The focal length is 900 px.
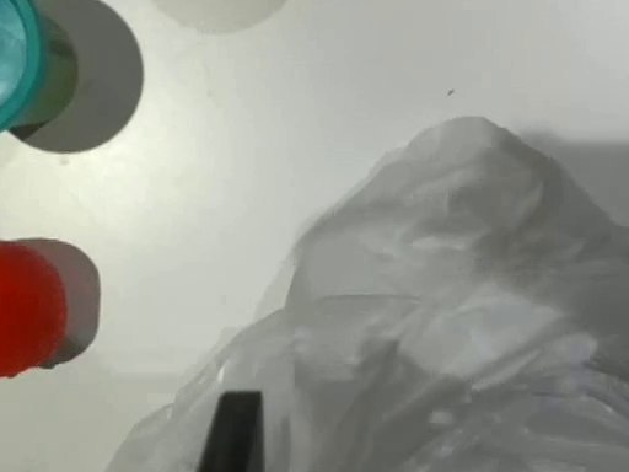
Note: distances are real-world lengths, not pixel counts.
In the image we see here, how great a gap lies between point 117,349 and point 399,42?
13.8 cm

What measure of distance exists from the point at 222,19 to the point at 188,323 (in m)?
0.100

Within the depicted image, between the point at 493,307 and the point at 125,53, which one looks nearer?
the point at 493,307

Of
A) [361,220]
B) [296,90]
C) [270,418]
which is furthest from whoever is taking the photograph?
[296,90]

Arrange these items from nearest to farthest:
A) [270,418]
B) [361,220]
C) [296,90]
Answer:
[270,418] → [361,220] → [296,90]

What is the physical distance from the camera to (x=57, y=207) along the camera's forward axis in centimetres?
30.3

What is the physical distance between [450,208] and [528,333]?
0.136ft

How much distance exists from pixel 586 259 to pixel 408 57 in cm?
9.8

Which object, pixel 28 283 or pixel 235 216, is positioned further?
pixel 235 216

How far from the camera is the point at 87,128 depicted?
0.986ft

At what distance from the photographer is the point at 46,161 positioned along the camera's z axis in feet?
0.990

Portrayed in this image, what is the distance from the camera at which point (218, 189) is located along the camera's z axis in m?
0.300

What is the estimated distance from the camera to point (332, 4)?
0.968 feet

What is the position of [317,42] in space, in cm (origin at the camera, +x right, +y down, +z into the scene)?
(0.1, -6.2, 29.6)

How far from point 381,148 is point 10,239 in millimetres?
127

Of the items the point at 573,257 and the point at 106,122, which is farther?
the point at 106,122

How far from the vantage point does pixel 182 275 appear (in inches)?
11.91

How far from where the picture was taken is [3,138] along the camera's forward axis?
0.302m

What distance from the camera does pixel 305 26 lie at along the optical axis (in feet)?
0.970

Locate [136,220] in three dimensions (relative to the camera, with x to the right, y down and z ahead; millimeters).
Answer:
(-59, -5, 302)

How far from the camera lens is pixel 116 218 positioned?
0.991ft

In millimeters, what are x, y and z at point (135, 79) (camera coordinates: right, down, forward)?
(-58, -51, 299)

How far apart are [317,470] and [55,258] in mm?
129
